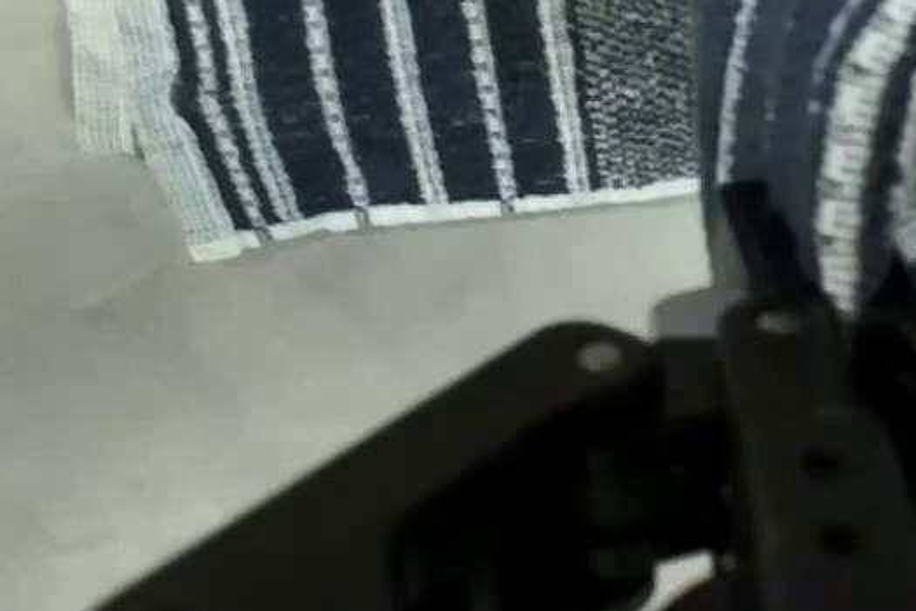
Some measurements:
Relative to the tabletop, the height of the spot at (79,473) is 0 millimetres.
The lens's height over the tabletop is 331 millimetres.
